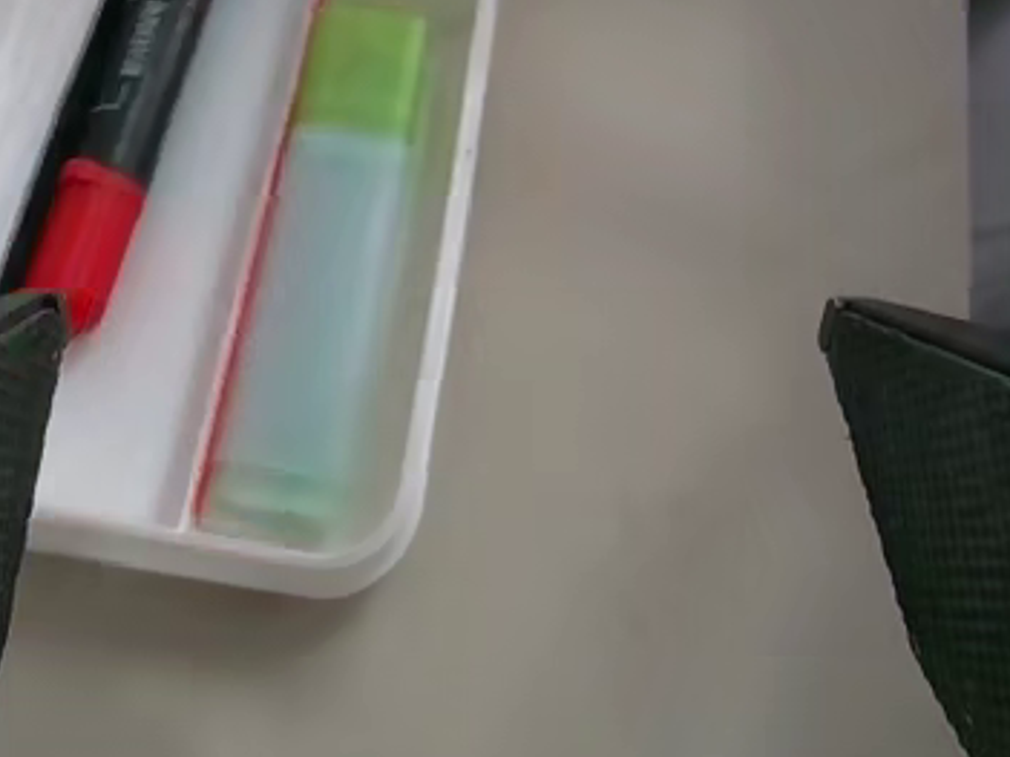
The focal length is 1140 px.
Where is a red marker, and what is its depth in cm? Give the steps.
Position in the image: (105, 182)
Edge pixels: (103, 82), (173, 106)
Apparent span = sqrt((173 - 103)**2 + (106 - 82)**2) = 74 px
Real span ~ 1.5 cm
Distance = focal length * real span / apparent span = 1140 * 1.5 / 74 = 23.1 cm
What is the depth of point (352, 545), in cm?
19.7
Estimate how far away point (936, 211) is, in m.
0.237
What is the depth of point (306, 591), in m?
0.192
